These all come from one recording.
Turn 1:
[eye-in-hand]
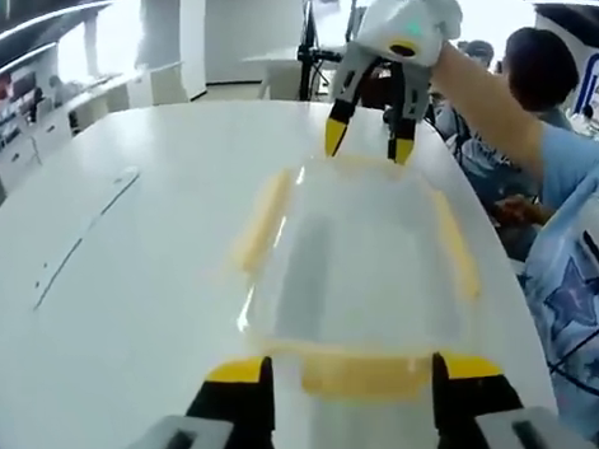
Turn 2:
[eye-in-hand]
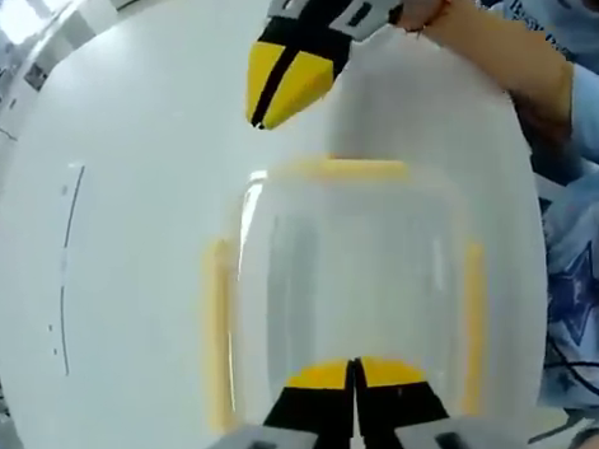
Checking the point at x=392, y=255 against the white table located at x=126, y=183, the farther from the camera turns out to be the white table located at x=126, y=183.
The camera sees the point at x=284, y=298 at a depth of 20 cm.
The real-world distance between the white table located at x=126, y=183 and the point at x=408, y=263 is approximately 30 cm.
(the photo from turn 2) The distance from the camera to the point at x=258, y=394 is 19 cm.
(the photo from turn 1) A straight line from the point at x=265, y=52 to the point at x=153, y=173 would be 470 cm long.
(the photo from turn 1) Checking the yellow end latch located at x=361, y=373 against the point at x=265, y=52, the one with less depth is the yellow end latch located at x=361, y=373.
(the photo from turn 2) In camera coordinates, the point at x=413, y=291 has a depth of 19 cm.
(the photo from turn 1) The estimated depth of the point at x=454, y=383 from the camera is 7 cm.
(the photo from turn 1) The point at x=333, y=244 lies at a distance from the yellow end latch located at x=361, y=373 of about 14 cm.
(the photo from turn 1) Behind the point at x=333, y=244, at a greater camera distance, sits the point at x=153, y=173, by 13 cm.
